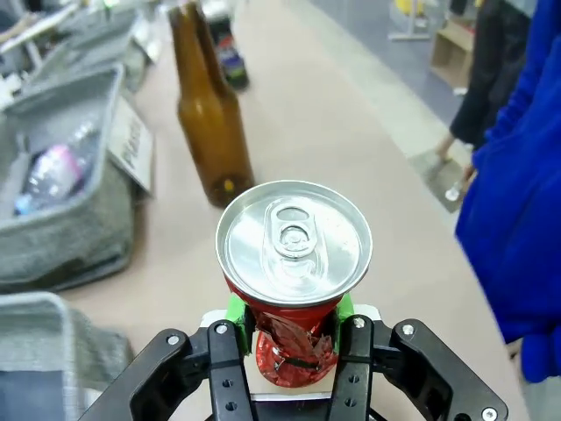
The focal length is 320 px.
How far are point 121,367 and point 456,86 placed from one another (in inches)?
97.48

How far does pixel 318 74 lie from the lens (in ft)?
1.540

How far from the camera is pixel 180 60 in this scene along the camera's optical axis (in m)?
0.204

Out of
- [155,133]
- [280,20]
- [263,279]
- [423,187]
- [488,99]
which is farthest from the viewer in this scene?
[488,99]

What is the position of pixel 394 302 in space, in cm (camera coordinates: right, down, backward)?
(9.6, 7.1, -25.1)

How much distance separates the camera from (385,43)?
241.2cm

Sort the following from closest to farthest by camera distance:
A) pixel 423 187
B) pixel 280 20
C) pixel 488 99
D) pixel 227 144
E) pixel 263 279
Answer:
pixel 263 279, pixel 227 144, pixel 423 187, pixel 280 20, pixel 488 99

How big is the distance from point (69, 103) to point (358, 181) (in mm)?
425

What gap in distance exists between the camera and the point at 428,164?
151.7 cm

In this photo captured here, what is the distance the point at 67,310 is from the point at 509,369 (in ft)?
1.138

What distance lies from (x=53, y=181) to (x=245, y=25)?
1.791 ft

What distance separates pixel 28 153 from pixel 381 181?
50.8 centimetres

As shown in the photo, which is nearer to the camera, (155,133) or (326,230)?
(326,230)

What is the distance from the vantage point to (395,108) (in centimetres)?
181.2

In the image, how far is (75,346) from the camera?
0.164 meters

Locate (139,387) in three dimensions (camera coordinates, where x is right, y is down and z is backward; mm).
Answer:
(-41, 50, -78)

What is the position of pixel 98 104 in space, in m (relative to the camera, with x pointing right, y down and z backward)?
(-0.273, -0.169, -0.403)

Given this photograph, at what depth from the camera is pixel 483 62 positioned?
948 mm

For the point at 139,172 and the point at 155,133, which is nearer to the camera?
the point at 139,172

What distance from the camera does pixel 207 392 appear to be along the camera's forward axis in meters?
0.218

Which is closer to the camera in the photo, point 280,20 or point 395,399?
point 395,399

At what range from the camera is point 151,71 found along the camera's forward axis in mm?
537

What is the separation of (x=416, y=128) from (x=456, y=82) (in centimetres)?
72.9
